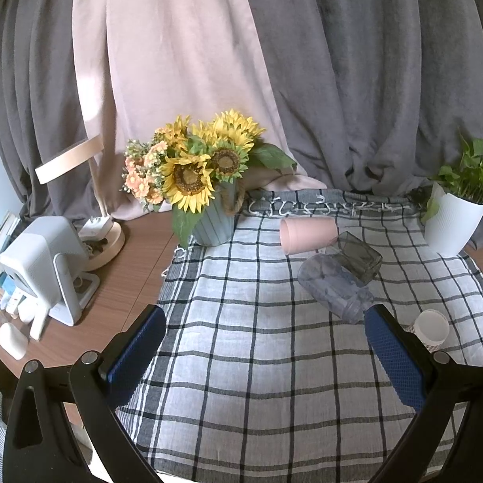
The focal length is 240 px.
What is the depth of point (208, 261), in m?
0.49
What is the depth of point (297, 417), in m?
0.25
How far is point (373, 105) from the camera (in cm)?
45.3
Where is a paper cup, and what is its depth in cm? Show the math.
Pixel: (301, 234)
Edges: (308, 217), (308, 251)
Apparent size = 251 - 217 = 34 px
Real size ≈ 6.7 cm
Distance = focal length × real size / apparent size = 240 × 6.7 / 34 = 47.3 cm
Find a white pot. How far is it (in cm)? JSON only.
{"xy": [453, 225], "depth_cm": 40.2}
